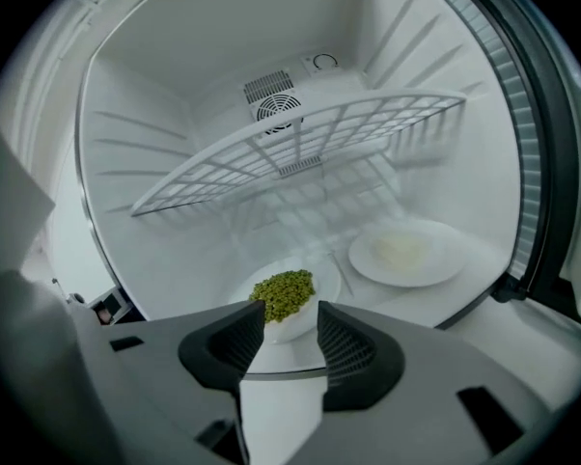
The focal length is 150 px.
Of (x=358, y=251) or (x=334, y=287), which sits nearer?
(x=334, y=287)

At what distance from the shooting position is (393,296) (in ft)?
0.378

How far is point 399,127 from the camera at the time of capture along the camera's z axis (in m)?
0.155

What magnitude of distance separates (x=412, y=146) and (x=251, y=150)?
0.755ft

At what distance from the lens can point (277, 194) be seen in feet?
0.854

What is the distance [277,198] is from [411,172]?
9.35 inches

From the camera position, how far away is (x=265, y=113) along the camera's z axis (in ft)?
0.685

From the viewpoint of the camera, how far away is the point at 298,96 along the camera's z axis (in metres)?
0.200

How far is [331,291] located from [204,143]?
0.329m

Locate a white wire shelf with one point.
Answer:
[293,151]

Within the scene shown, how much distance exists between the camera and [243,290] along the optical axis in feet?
0.678

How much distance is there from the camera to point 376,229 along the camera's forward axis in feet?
0.788

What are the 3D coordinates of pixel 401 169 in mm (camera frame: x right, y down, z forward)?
(196, -112, 206)

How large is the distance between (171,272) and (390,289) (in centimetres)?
23.3

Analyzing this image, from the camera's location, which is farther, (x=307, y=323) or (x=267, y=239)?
(x=267, y=239)

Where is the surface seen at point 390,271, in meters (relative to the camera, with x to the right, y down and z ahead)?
(0.107, 0.042, 0.135)

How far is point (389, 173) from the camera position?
0.232 metres

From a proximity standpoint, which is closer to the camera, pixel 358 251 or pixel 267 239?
pixel 358 251
